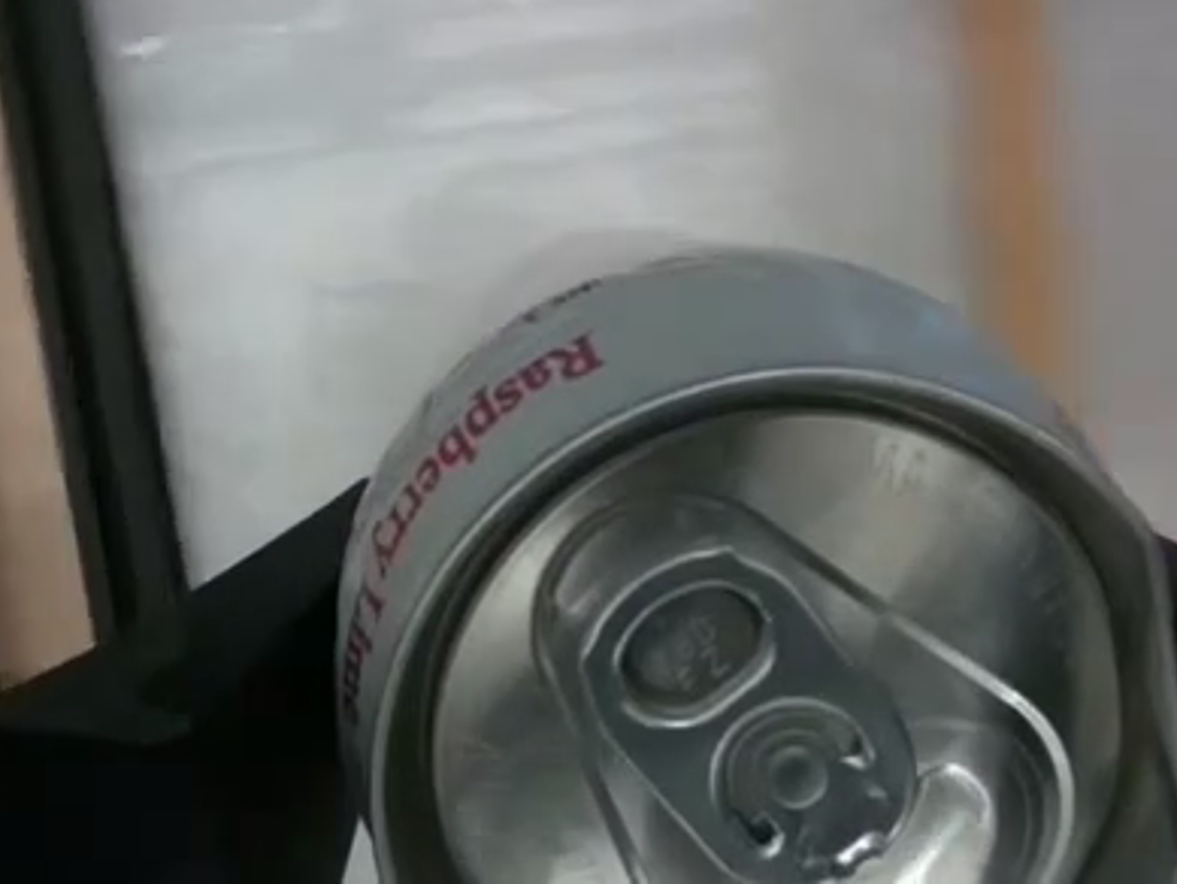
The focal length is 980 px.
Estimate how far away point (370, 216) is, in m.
0.271
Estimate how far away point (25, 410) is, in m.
0.258
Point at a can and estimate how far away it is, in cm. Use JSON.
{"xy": [754, 628], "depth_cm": 7.1}
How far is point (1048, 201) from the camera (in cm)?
29.4
